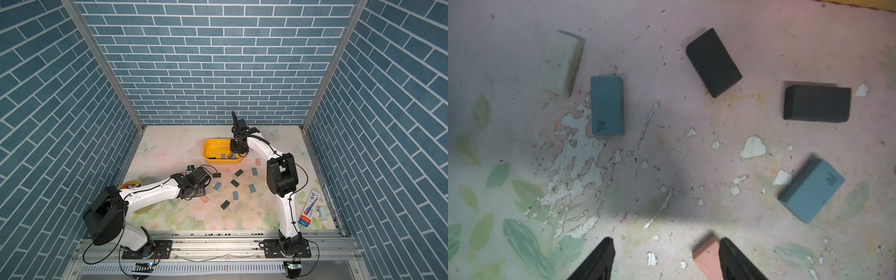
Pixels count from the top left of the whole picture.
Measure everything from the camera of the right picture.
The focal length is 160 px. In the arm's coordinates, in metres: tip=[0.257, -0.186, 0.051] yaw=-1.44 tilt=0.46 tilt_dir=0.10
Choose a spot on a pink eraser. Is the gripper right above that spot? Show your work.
Pink eraser: at (706, 256)
Spot straight below the gripper: (667, 209)
Offset right in the image: about 0.031 m
Offset up in the image: about -0.032 m
Image right, in the arm's axes = (cos(yaw), sin(yaw)) = (cos(-1.44), sin(-1.44)) = (0.130, -0.991)
Image up, in the arm's axes = (-sin(yaw), cos(yaw)) = (0.991, 0.130)
Move = offset right * image right + offset up * image up = 0.031 * (0.130, -0.991) + (-0.032) * (0.991, 0.130) = (-0.028, -0.035) m
New position = tip + move = (0.257, -0.186) + (-0.028, -0.035) = (0.229, -0.221) m
Length of the move = sqrt((-0.028)^2 + (-0.035)^2) = 0.045 m
Lined up (within 0.02 m)? 0.045 >= 0.02, so no
